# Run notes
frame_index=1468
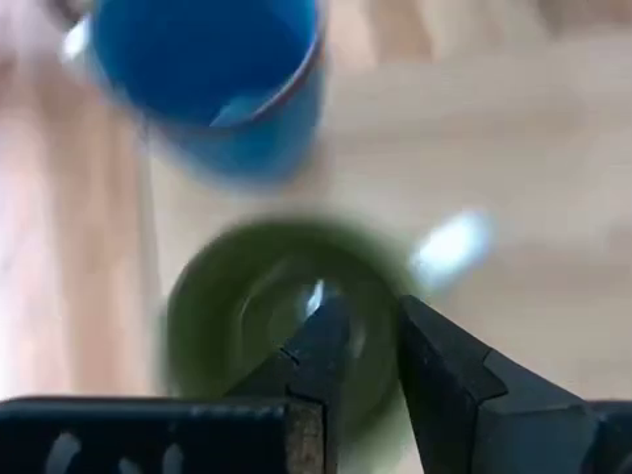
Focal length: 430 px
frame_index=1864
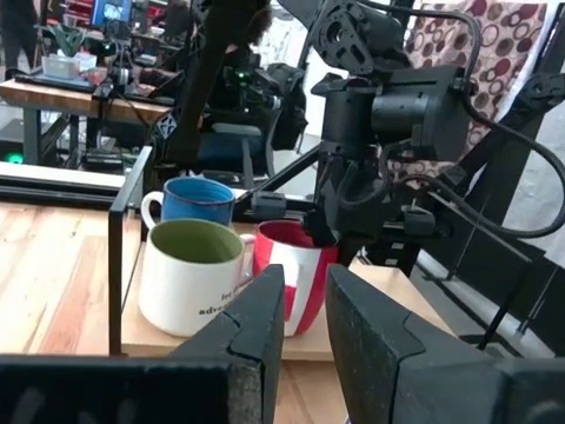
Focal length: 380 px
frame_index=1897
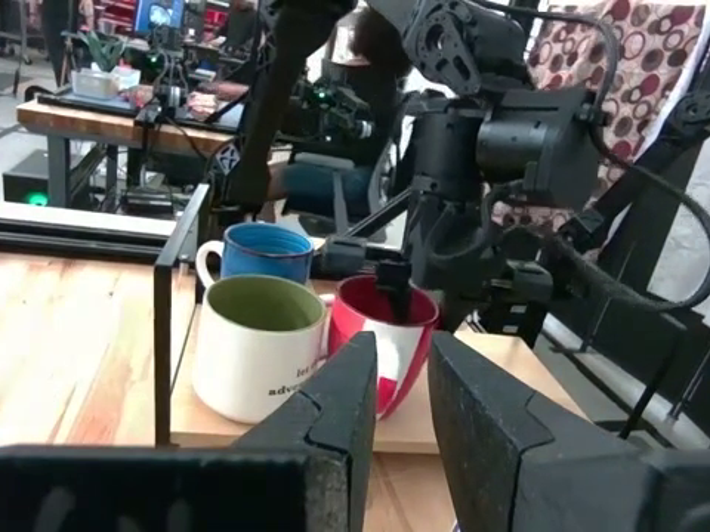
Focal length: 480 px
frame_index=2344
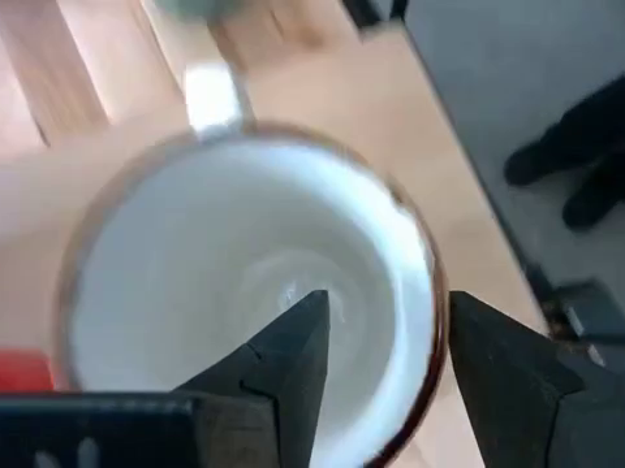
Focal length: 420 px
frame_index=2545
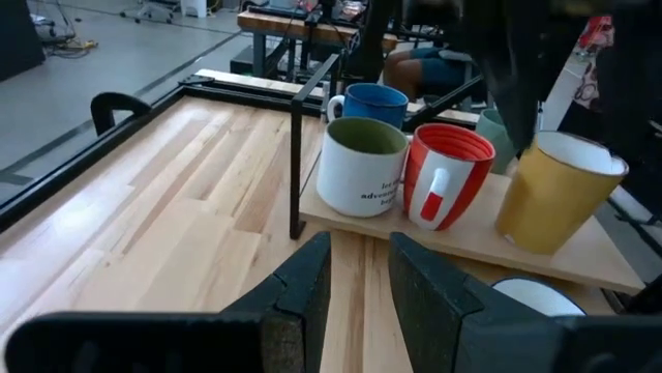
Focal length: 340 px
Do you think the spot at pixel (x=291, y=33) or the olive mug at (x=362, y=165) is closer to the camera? Of the two, the spot at pixel (x=291, y=33) and the olive mug at (x=362, y=165), the one nearest the camera is the olive mug at (x=362, y=165).
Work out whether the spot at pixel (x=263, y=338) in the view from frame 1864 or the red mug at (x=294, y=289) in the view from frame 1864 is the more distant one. Of the spot at pixel (x=263, y=338) in the view from frame 1864 and the red mug at (x=294, y=289) in the view from frame 1864, the more remote from the camera is the red mug at (x=294, y=289) in the view from frame 1864.
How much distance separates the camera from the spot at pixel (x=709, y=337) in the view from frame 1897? The spot at pixel (x=709, y=337) in the view from frame 1897 is at a depth of 2.125 metres.
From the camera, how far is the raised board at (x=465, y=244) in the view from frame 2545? The scene depth at the raised board at (x=465, y=244) in the view from frame 2545 is 0.390 metres.
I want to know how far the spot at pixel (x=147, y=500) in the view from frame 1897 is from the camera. The distance from the camera to the spot at pixel (x=147, y=500) in the view from frame 1897 is 0.035 metres.
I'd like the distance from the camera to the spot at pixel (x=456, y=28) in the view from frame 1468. The spot at pixel (x=456, y=28) in the view from frame 1468 has a depth from the camera of 0.317 metres.
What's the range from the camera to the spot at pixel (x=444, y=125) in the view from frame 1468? The depth of the spot at pixel (x=444, y=125) in the view from frame 1468 is 0.255 metres.
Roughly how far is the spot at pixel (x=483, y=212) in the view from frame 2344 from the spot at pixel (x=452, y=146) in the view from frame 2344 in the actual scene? The real-world distance between the spot at pixel (x=483, y=212) in the view from frame 2344 and the spot at pixel (x=452, y=146) in the view from frame 2344 is approximately 0.043 metres.
